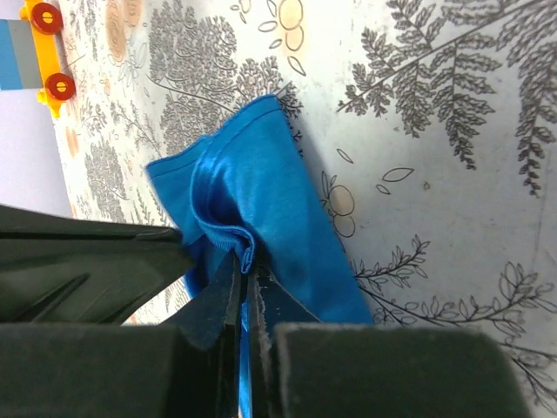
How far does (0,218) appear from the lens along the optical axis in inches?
4.68

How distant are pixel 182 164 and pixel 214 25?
0.057 metres

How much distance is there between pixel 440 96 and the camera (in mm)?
87

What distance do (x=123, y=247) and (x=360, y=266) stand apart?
0.078 metres

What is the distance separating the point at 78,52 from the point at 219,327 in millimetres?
352

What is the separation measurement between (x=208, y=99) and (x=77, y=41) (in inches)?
9.51

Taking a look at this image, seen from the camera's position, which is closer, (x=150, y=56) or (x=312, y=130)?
(x=312, y=130)

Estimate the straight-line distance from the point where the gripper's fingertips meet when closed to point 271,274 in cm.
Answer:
3.4

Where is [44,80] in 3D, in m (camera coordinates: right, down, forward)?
(-0.240, -0.132, 0.366)

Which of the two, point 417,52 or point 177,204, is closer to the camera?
point 417,52

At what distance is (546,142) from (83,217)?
53.5 centimetres

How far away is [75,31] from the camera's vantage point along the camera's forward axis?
1.068 feet

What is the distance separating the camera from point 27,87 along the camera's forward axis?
0.358 m

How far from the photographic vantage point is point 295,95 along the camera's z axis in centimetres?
12.4

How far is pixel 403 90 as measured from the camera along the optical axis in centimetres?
9.4

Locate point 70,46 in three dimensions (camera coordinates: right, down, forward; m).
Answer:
(-0.205, -0.160, 0.353)

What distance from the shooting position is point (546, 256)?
78 mm

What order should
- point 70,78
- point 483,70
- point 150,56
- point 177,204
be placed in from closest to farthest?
point 483,70, point 177,204, point 150,56, point 70,78

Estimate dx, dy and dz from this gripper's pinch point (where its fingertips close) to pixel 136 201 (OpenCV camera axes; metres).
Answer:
(-0.099, -0.026, 0.140)

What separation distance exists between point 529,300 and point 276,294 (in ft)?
0.181

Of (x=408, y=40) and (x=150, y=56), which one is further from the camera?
(x=150, y=56)

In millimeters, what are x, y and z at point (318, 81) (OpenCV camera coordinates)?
(12, -38, 114)

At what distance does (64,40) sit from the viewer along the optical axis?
1.200 ft

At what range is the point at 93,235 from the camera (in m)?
0.125

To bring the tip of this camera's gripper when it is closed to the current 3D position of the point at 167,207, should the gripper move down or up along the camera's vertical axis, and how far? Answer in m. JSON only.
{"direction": "up", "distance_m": 0.021}

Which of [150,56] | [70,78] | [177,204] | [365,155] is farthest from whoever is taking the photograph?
[70,78]

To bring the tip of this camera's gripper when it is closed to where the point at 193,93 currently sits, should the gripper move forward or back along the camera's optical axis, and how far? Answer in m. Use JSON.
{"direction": "forward", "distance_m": 0.028}
